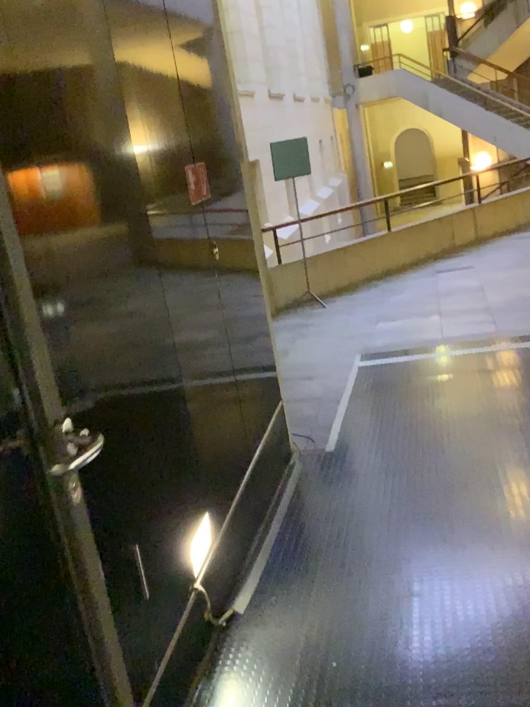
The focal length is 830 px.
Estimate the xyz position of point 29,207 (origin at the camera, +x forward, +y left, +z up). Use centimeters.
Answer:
(203, 58, 36)

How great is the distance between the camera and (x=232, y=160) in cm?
420

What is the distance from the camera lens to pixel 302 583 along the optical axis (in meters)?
3.09

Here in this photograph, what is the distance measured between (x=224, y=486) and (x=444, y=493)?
1.03 m

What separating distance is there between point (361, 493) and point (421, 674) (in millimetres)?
1421

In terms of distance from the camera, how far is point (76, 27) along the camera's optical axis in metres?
2.31

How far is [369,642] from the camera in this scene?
104 inches

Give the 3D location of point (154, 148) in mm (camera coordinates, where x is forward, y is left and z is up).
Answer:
(3209, 429, 792)

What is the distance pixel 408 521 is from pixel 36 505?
2.28 m

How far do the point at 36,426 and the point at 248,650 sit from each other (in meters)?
1.58

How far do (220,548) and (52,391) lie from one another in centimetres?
193

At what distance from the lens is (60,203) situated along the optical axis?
83.6 inches

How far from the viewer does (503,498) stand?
3529 mm

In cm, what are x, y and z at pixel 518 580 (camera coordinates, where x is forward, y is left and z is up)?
(286, -87, -78)

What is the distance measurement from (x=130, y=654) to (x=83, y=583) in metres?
0.94

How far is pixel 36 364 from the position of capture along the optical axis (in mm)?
1400

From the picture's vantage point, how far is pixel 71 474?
1.46m

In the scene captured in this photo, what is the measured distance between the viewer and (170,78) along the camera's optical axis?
330cm
